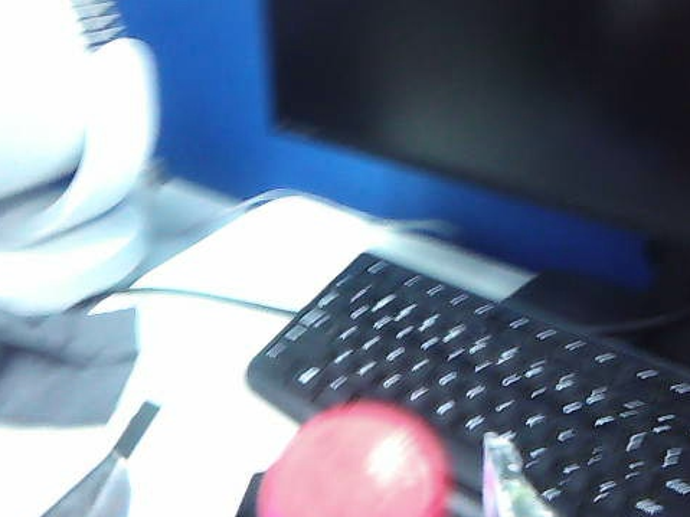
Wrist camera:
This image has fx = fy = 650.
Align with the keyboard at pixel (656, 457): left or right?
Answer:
Right
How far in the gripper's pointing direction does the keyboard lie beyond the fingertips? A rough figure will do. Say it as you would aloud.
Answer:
Seventeen centimetres
